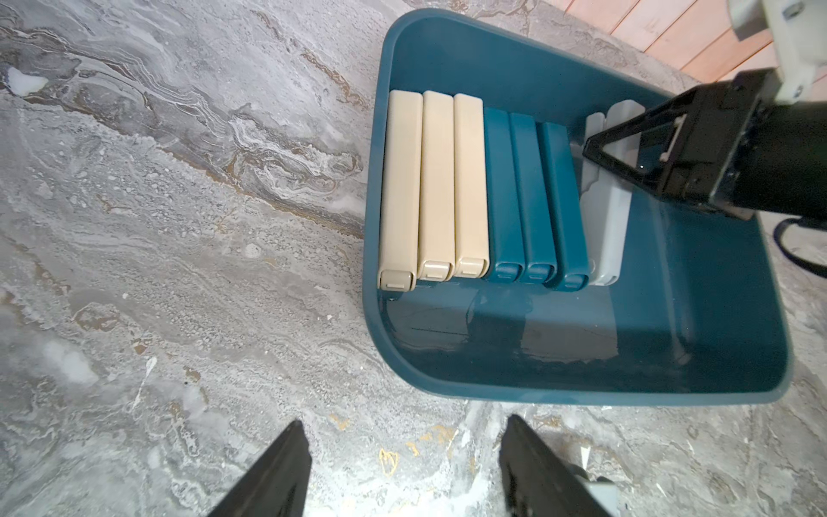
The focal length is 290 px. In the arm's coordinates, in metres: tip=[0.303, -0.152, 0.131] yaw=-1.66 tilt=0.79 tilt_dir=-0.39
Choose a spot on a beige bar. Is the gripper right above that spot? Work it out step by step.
Beige bar: pixel (403, 137)
Spot straight below the gripper: (360, 386)
Gap right in the picture ~ 0.019 m
Gap up in the picture ~ 0.163 m
Picture right, in the arm's axes = (cos(yaw), sin(yaw)) = (cos(-1.66), sin(-1.66)) = (-0.089, -0.996)
Picture up, in the arm's axes = (-sin(yaw), cos(yaw)) = (0.996, -0.089)
Move = gap right * picture right + gap up * picture up = 0.019 * (-0.089, -0.996) + 0.163 * (0.996, -0.089) = (0.161, -0.033) m
New position = tip + move = (0.303, -0.152) + (0.161, -0.033) = (0.464, -0.185) m
Length of the move = sqrt(0.161**2 + (-0.033)**2) = 0.164 m
Lined up (within 0.02 m)? 0.164 >= 0.02, so no
